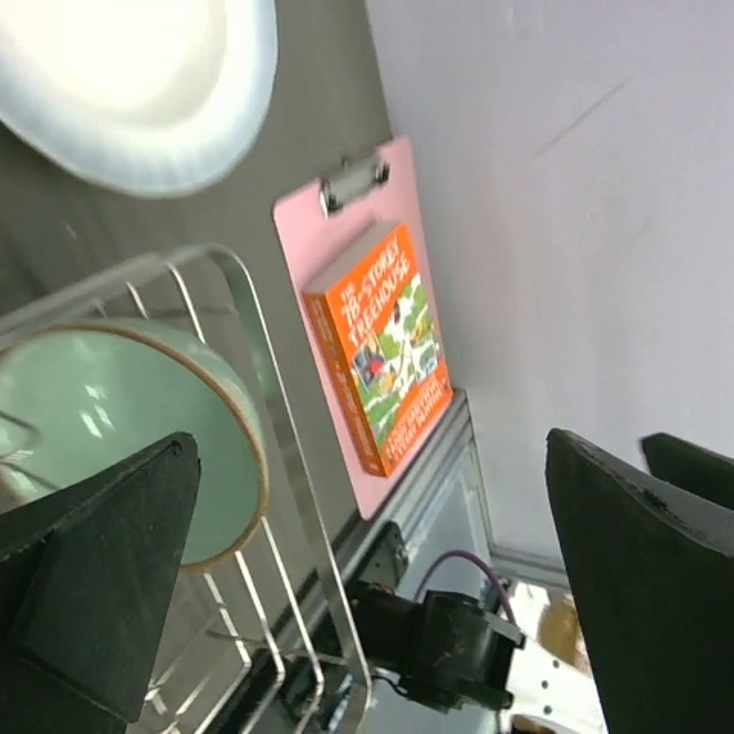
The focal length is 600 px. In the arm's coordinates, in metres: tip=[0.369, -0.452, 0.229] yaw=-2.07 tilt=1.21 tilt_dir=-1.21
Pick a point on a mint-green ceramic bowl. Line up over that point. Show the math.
Mint-green ceramic bowl: at (104, 386)
Spot straight below the gripper: (40, 405)
Error right in the picture ≈ 0.013 m
Error up in the picture ≈ 0.007 m
Picture right, in the arm's axes = (cos(yaw), sin(yaw)) = (cos(-2.07), sin(-2.07)) = (-0.479, -0.878)
Picture up, in the arm's axes = (-sin(yaw), cos(yaw)) = (0.878, -0.479)
Move = error right × picture right + error up × picture up = 0.013 × (-0.479, -0.878) + 0.007 × (0.878, -0.479) = (0.000, -0.015) m
New position = tip + move = (0.369, -0.452) + (0.000, -0.015) = (0.369, -0.467) m
Distance to move = √(0.000² + (-0.015)²) = 0.015 m
Lined up before moving (within 0.02 m)? 0.015 < 0.02, so yes
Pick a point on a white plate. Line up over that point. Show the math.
White plate: at (141, 95)
Spot straight below the gripper: (40, 405)
Error right in the picture ≈ 0.085 m
Error up in the picture ≈ 0.149 m
Picture right, in the arm's axes = (cos(yaw), sin(yaw)) = (cos(-2.07), sin(-2.07)) = (-0.479, -0.878)
Picture up, in the arm's axes = (-sin(yaw), cos(yaw)) = (0.878, -0.479)
Move = error right × picture right + error up × picture up = 0.085 × (-0.479, -0.878) + 0.149 × (0.878, -0.479) = (0.090, -0.146) m
New position = tip + move = (0.369, -0.452) + (0.090, -0.146) = (0.459, -0.598) m
Distance to move = √(0.090² + (-0.146)²) = 0.172 m
Lined up before moving (within 0.02 m)? 0.172 ≥ 0.02, so no
